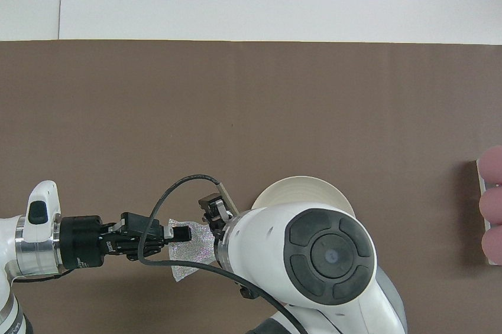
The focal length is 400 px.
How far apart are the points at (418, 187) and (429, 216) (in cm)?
6.5
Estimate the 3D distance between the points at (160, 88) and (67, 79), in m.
0.204
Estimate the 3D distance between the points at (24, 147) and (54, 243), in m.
0.436
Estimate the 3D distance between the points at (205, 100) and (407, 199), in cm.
48.2
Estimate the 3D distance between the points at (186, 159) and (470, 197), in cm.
60.7
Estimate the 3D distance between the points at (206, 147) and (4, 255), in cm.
47.4
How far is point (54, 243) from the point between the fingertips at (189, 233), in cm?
18.6
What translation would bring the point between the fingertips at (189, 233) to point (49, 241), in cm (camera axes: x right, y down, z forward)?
-17.6, 0.5, -7.4
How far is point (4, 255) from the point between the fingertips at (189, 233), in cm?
24.6
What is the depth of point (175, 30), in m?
0.903
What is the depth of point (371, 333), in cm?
31.9
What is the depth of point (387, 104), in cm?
88.5
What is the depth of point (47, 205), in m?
0.523
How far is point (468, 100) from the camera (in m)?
0.882
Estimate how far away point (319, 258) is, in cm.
28.7
